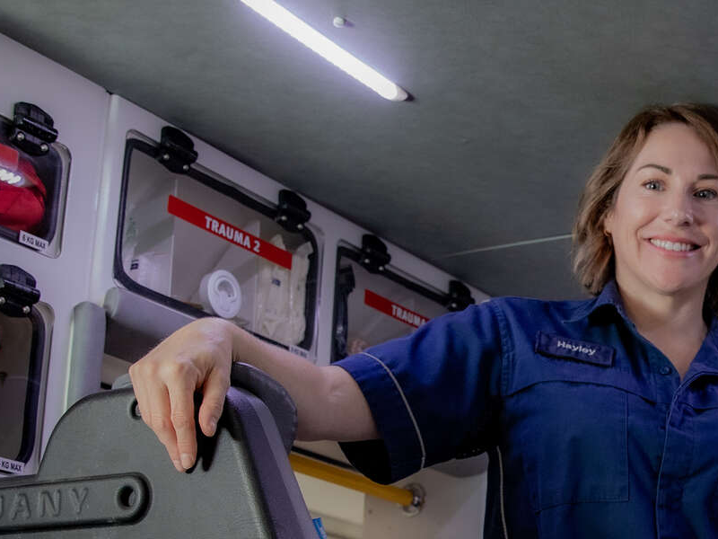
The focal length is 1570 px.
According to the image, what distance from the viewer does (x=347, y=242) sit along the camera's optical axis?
13.1ft

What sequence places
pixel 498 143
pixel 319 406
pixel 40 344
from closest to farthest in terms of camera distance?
pixel 319 406, pixel 40 344, pixel 498 143

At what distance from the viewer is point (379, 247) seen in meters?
4.09

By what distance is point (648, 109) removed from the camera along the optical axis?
2.74 metres

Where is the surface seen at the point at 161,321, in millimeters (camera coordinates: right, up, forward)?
(-381, -102, 3237)

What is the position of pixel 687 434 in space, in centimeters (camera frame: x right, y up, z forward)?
(38, -19, 180)

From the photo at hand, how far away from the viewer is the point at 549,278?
454 centimetres

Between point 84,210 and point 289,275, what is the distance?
0.72m

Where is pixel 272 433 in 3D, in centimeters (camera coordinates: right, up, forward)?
(-5, -11, 105)

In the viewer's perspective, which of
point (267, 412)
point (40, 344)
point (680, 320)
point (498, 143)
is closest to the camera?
point (267, 412)

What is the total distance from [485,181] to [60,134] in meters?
1.06

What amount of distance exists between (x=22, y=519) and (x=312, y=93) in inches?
87.7

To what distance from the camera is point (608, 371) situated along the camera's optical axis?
5.99ft

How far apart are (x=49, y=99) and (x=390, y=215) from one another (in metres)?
1.12

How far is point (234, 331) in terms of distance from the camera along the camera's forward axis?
129cm

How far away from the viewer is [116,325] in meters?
3.14

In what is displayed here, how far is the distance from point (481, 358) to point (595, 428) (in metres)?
0.15

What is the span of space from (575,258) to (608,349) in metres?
0.60

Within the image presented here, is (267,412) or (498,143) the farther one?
(498,143)

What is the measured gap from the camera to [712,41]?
2.91 m

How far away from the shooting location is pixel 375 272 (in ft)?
13.5

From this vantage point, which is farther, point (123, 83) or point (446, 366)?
point (123, 83)
